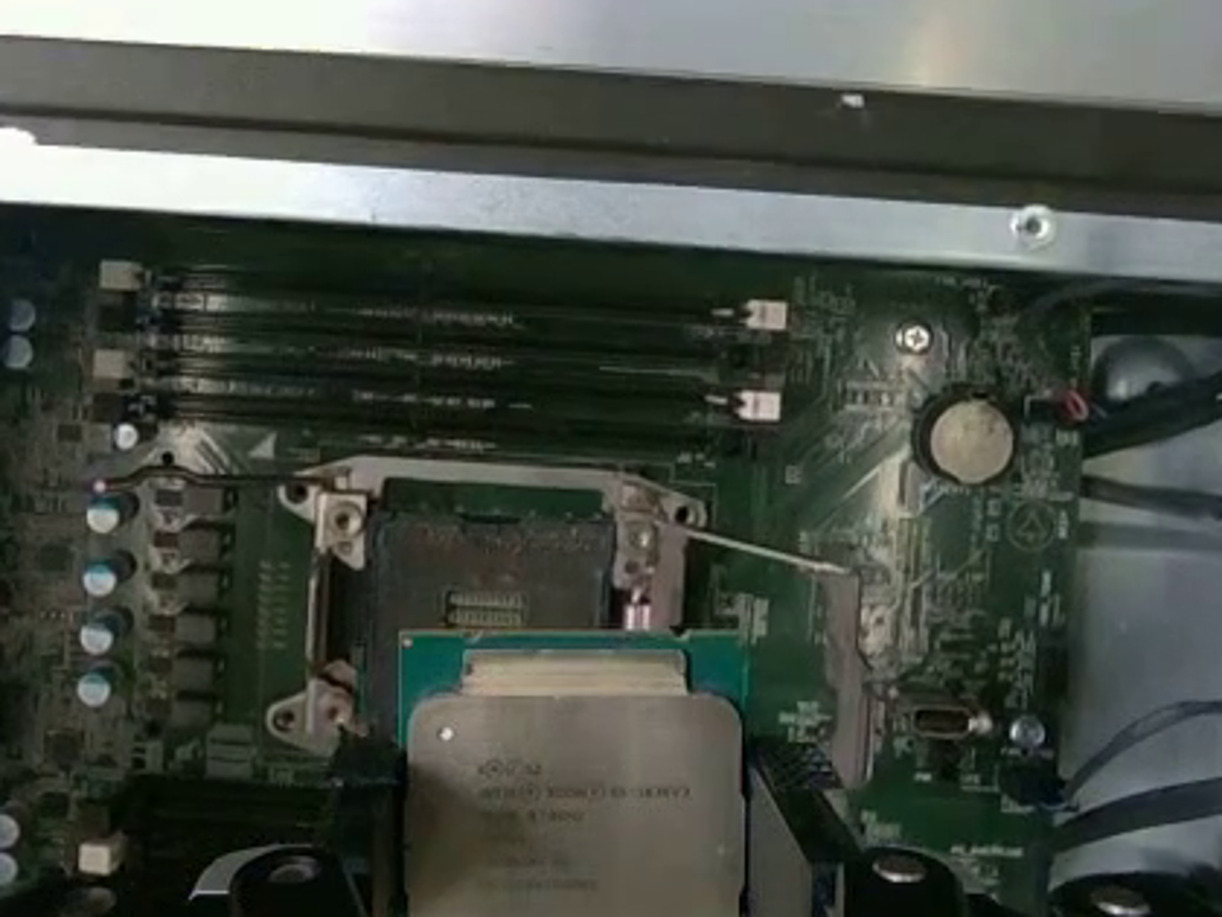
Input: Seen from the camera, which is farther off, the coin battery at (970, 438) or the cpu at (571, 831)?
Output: the coin battery
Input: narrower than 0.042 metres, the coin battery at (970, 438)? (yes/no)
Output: yes
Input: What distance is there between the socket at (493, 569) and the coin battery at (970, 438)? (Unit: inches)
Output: 4.7 inches
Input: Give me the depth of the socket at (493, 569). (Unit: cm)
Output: 28.2 centimetres
